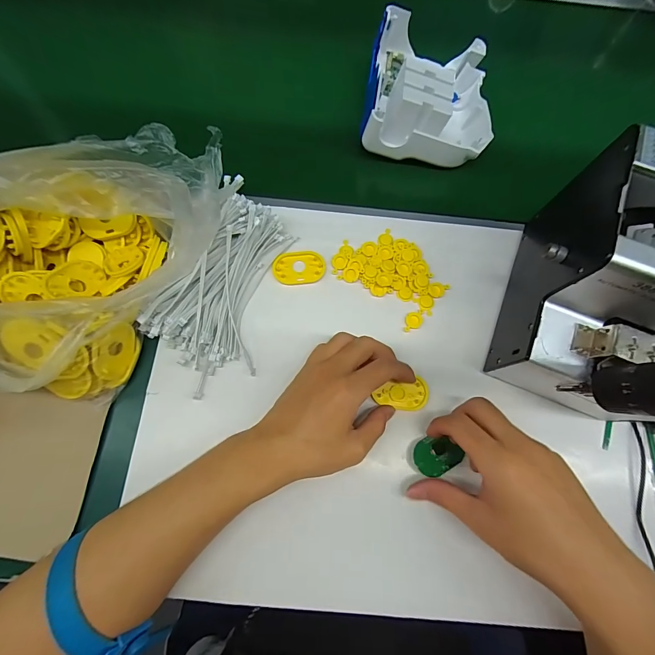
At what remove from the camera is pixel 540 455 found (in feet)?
0.82

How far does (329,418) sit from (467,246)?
0.25 metres

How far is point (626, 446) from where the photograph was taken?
32.9 cm

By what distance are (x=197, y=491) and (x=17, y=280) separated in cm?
24.3

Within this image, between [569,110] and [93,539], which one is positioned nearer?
[93,539]

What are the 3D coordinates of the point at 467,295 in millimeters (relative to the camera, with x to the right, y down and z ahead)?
(150, -35, 361)

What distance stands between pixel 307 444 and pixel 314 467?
21 millimetres

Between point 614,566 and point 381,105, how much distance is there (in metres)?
0.49

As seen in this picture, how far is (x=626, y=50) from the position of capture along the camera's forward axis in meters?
0.58

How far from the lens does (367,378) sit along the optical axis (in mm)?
275

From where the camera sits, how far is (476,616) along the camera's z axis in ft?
0.90

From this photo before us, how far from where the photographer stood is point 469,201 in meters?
0.86

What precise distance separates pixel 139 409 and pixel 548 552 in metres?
0.34

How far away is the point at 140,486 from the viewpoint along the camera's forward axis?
0.978ft

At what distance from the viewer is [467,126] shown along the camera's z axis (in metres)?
0.42

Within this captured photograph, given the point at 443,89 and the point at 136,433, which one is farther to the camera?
the point at 443,89

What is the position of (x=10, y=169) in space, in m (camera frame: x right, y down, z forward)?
(-0.251, -0.125, 0.267)

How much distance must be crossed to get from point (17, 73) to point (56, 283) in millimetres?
799

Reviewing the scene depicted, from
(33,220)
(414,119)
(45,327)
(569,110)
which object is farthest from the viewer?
(569,110)

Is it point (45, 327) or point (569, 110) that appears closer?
point (45, 327)

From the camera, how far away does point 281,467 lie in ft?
0.82

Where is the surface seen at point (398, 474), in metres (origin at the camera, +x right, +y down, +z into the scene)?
(0.066, 0.138, 0.316)

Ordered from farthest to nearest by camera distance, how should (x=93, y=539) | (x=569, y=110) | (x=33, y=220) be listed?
(x=569, y=110), (x=33, y=220), (x=93, y=539)
